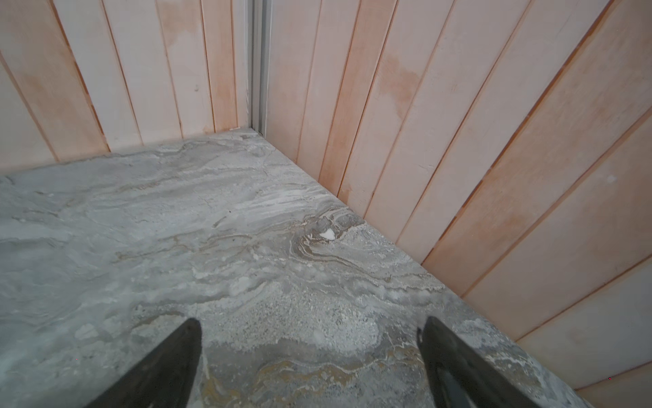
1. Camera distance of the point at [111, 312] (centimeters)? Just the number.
20
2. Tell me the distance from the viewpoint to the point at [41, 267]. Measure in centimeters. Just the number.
22
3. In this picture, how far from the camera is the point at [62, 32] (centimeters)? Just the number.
30
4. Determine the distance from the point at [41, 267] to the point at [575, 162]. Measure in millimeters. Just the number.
528
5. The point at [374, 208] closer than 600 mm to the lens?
Yep.
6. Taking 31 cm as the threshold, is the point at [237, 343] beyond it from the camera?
Nope.
